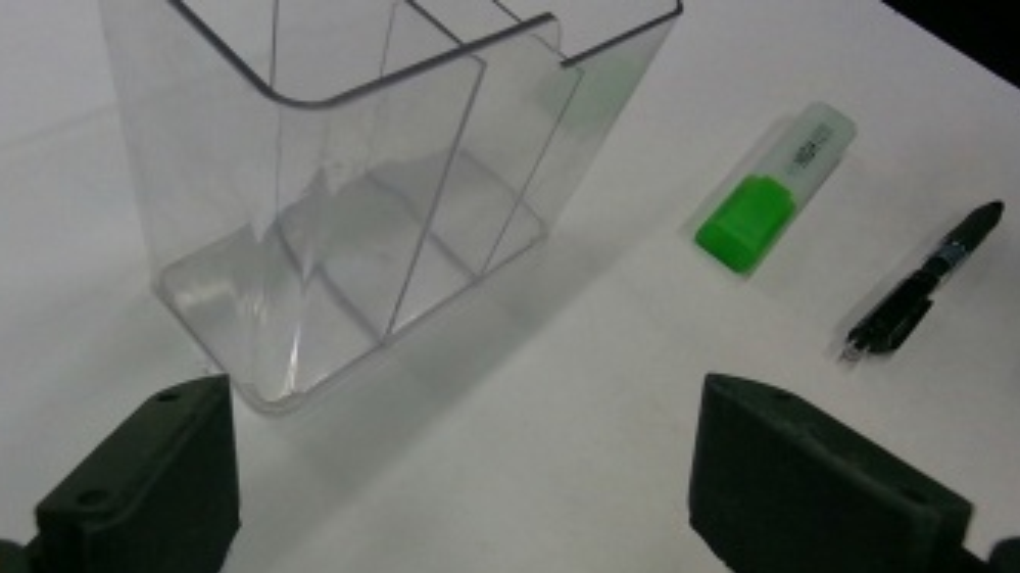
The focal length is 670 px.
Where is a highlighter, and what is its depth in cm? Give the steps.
Location: (739, 231)
Opposite edges: (756, 166), (800, 204)
Span in pixels = sqrt((800 - 756)^2 + (204 - 166)^2) = 58 px
Real span: about 2.3 cm
Distance = focal length * real span / span in pixels = 670 * 2.3 / 58 = 26.6 cm
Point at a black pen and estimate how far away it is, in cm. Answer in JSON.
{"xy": [889, 323], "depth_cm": 24.3}
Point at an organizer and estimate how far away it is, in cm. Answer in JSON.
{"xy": [366, 136], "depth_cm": 11.0}
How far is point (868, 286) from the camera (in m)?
0.265
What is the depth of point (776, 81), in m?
0.332
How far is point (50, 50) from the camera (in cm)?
23.3
